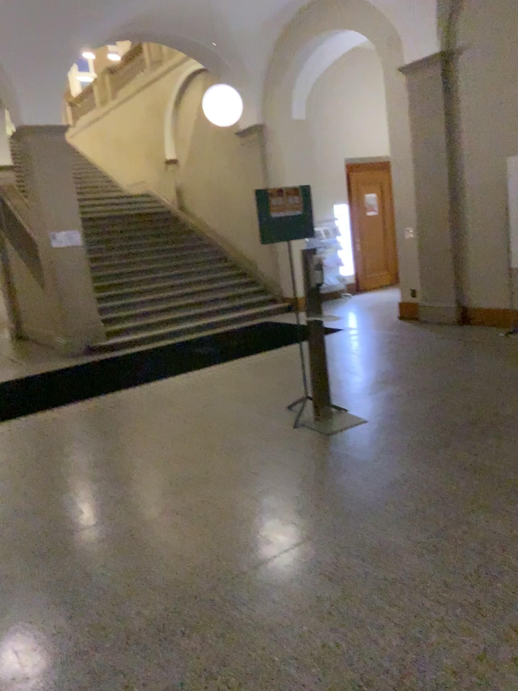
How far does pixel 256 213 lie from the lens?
442 cm

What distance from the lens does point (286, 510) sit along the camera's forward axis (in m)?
3.12

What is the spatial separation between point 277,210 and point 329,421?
166 centimetres

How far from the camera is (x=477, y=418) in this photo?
4.06m

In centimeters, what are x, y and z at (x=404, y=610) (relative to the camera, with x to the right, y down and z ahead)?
(57, 106, 224)

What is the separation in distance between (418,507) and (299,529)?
63cm

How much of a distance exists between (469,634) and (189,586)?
1168 mm

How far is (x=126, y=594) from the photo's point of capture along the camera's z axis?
2537 mm

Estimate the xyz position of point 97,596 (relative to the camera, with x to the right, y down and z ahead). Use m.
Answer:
(-0.71, 1.14, 2.54)

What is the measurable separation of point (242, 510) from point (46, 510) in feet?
4.00

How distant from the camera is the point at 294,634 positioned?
7.17 ft

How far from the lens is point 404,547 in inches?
104

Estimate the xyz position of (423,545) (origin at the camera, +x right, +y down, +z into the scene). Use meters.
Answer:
(0.76, 0.95, 2.64)

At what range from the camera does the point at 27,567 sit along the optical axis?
2848 millimetres

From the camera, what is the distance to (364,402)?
469 centimetres

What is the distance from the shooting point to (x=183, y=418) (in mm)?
4863

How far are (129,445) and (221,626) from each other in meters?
2.29

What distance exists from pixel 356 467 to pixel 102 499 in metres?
1.56
